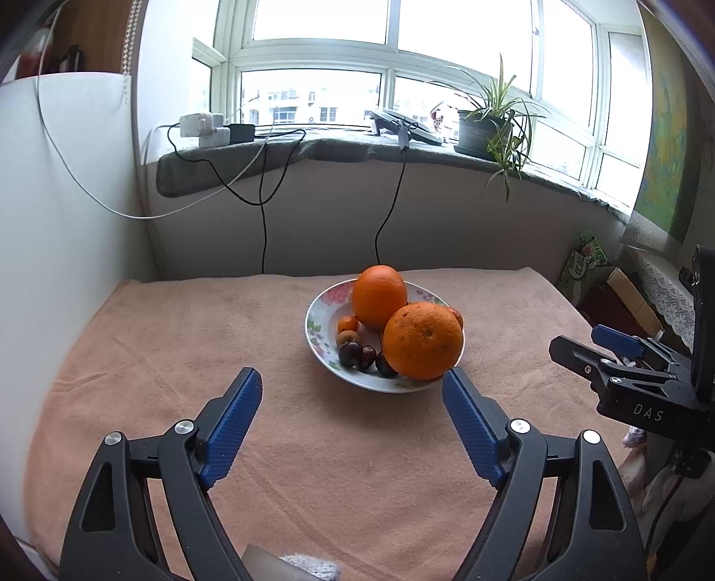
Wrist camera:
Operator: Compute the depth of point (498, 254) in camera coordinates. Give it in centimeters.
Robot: 64.3 centimeters
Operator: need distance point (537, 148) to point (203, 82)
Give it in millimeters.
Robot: 1776 millimeters
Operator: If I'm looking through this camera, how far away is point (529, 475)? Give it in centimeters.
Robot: 4.9 centimeters
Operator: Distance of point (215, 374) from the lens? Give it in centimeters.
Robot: 25.9 centimeters
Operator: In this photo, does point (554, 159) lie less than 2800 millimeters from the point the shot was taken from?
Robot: yes
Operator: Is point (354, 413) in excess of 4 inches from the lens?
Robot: yes
